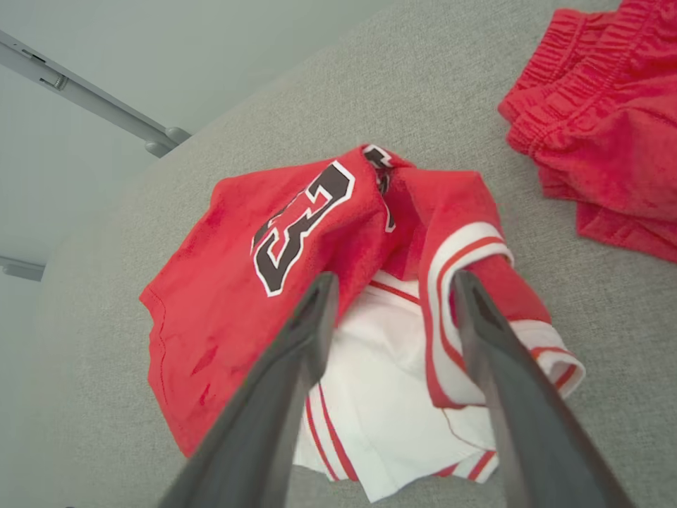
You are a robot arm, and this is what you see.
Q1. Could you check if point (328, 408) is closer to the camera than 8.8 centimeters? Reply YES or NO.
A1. NO

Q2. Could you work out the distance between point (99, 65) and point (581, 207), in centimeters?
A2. 78.3 centimeters

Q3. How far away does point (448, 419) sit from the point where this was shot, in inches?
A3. 6.0 inches

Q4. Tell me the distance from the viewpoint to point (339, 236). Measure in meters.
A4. 0.167 meters

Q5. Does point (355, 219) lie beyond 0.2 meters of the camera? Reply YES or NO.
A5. NO

